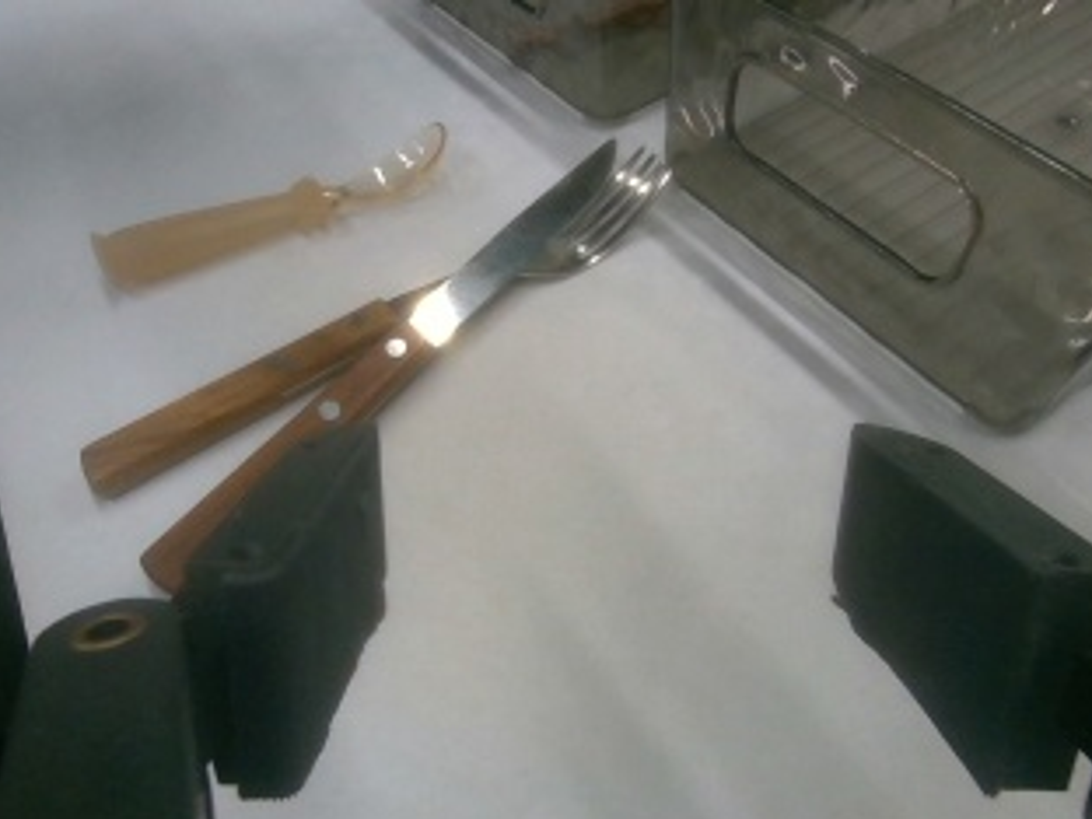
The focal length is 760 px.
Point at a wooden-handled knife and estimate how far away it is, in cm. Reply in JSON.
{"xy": [502, 264], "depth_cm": 24.4}
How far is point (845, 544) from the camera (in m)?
0.098
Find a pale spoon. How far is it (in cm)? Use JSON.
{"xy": [257, 211], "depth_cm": 26.9}
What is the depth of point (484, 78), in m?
0.321
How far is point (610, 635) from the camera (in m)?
0.184
